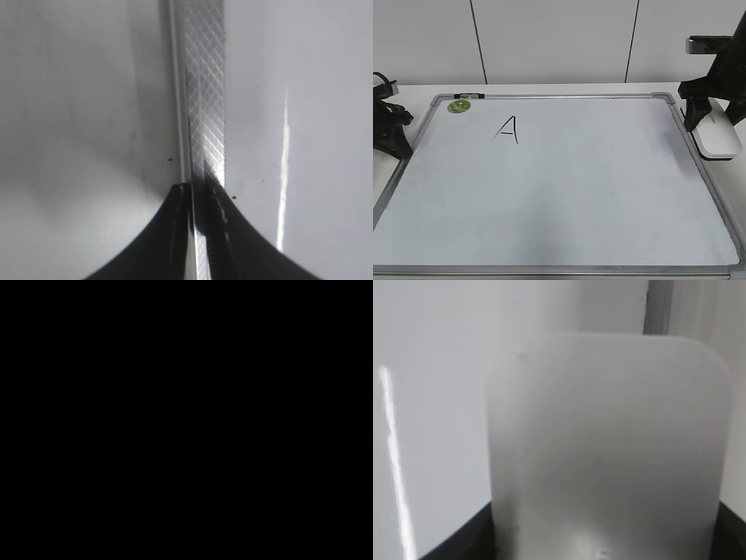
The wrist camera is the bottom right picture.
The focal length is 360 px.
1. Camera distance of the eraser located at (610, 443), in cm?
9.7 cm
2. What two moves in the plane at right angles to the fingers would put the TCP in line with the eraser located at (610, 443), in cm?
right 0.2 cm, up 3.3 cm
